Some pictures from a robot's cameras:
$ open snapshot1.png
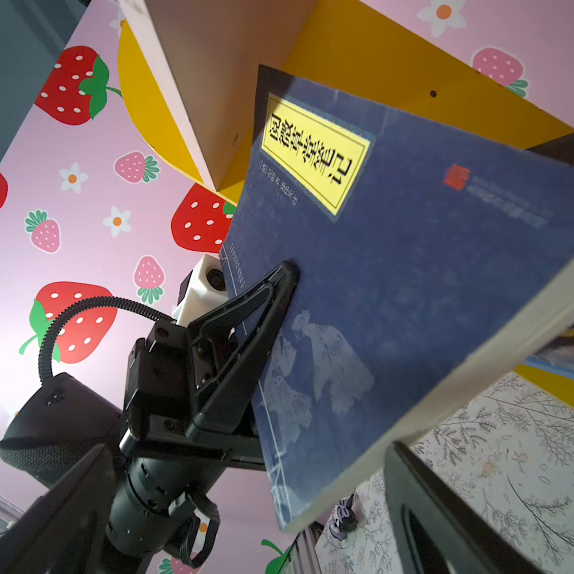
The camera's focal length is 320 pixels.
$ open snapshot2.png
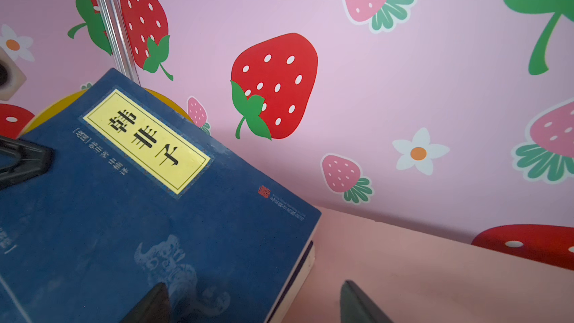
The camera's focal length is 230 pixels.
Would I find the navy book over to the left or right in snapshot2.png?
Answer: Left
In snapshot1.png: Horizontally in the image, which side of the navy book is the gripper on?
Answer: Left
